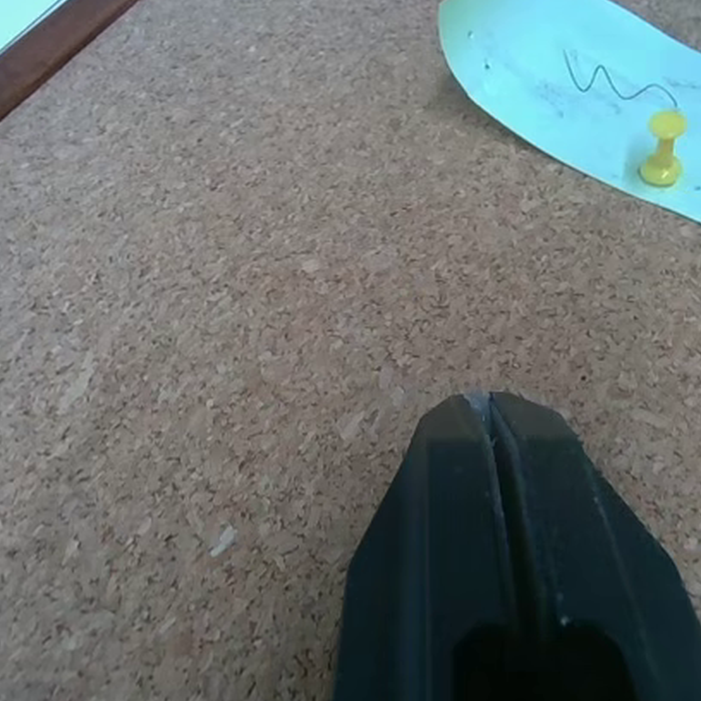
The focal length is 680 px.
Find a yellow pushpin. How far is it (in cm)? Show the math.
Pixel: (660, 170)
Endpoints: (658, 186), (667, 111)
Size in the image = √((667 − 658)² + (186 − 111)²) = 76 px
Physical size ≈ 1.4 cm
Depth = focal length × physical size ÷ size in the image = 680 × 1.4 ÷ 76 = 12.5 cm
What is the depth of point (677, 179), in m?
0.133
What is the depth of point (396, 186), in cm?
13.9
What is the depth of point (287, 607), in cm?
9.3
